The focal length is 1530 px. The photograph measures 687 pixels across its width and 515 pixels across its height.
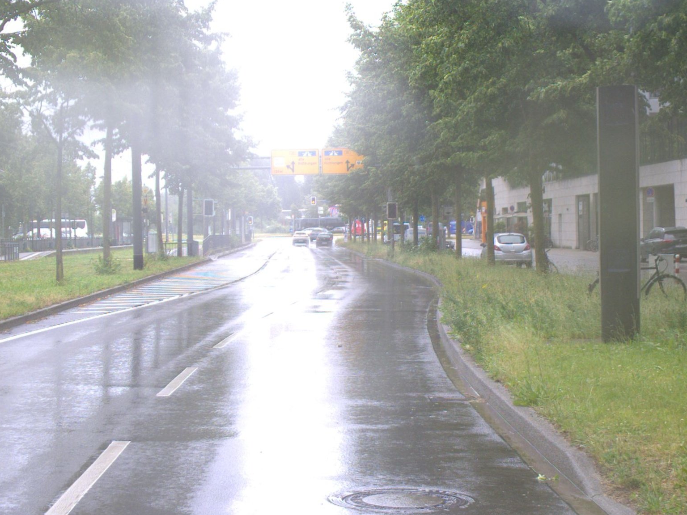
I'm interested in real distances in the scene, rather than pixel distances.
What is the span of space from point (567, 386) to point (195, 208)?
215 feet

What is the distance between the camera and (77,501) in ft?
27.7

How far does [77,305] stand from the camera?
28.9 meters

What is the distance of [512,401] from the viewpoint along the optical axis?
12926 mm

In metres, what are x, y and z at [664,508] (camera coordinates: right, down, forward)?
(1.67, 1.30, 7.98)

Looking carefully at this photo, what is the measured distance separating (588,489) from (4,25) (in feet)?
69.6

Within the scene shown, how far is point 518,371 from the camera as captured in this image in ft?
47.3

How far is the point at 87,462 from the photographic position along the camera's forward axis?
32.5 feet

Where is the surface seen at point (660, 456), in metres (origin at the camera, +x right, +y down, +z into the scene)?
(1.91, 1.19, 9.28)

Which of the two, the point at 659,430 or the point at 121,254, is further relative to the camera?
the point at 121,254

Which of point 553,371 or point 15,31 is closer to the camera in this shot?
point 553,371

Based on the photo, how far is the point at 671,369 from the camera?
46.3 ft

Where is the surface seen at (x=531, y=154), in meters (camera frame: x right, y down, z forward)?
(4.90, -2.67, 40.04)

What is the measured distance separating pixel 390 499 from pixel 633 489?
138 centimetres

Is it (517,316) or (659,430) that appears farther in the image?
(517,316)

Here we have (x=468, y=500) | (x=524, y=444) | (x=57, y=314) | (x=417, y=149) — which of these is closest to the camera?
(x=468, y=500)

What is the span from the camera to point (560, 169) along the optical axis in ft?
135

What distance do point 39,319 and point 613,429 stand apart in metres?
16.1

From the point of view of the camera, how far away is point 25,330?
22.4 m

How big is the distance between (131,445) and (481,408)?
279 inches

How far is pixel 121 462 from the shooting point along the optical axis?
394 inches

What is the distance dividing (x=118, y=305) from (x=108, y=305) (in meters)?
0.20

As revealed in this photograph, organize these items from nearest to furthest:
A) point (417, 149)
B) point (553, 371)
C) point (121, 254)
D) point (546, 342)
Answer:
1. point (553, 371)
2. point (546, 342)
3. point (121, 254)
4. point (417, 149)
